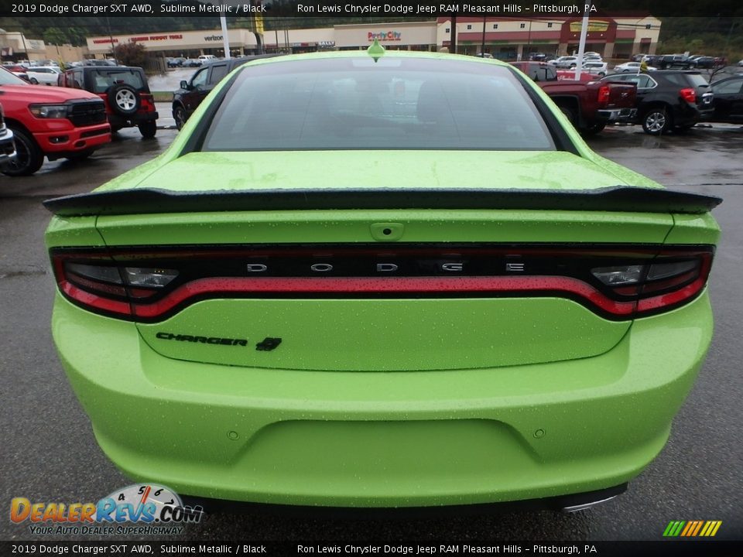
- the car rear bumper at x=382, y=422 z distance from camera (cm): 161
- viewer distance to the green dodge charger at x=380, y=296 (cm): 162
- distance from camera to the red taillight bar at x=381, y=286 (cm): 162
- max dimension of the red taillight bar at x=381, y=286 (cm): 182
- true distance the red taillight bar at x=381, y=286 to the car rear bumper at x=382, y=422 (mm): 369
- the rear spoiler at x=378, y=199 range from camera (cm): 157
